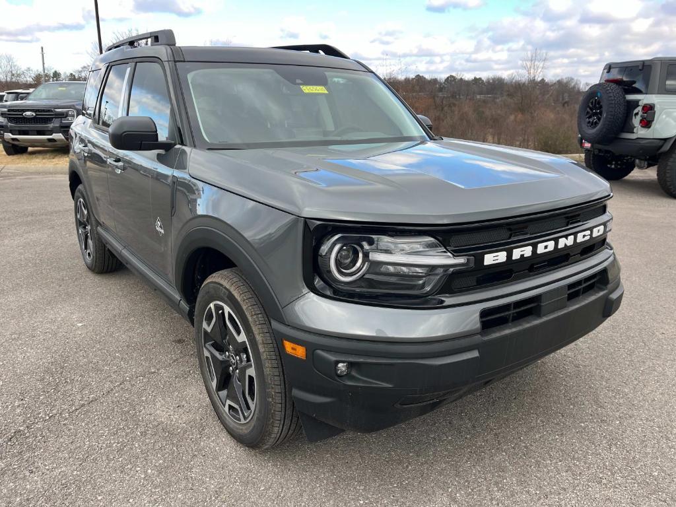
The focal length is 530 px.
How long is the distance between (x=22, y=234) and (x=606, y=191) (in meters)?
6.48

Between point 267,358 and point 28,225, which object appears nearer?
point 267,358

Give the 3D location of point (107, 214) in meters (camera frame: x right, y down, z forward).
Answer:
(-1.76, -0.30, 4.01)

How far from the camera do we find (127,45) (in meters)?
4.18

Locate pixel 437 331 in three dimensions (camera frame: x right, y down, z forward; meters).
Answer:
(0.34, 0.27, 1.82)

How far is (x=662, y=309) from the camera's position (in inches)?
160

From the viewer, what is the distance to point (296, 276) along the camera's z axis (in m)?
1.92

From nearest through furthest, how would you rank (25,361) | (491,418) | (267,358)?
1. (267,358)
2. (491,418)
3. (25,361)

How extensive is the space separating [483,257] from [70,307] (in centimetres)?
345

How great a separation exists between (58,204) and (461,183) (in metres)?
7.90

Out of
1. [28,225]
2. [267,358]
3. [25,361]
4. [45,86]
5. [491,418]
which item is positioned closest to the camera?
[267,358]

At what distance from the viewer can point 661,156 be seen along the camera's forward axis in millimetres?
8672

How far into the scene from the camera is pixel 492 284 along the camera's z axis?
2.01 meters

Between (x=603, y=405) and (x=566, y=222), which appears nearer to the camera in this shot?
(x=566, y=222)

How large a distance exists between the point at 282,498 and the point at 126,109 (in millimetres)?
2750

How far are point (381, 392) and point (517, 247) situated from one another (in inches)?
29.7

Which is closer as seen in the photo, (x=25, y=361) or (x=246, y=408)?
(x=246, y=408)

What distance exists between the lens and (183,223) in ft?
8.52

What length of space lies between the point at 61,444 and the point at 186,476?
0.68 m

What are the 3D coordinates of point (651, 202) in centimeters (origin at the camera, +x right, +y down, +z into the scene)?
(509, -82, 852)

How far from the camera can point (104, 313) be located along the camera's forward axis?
400 centimetres

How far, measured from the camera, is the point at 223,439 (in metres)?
2.51

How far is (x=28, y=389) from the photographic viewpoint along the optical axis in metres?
2.93
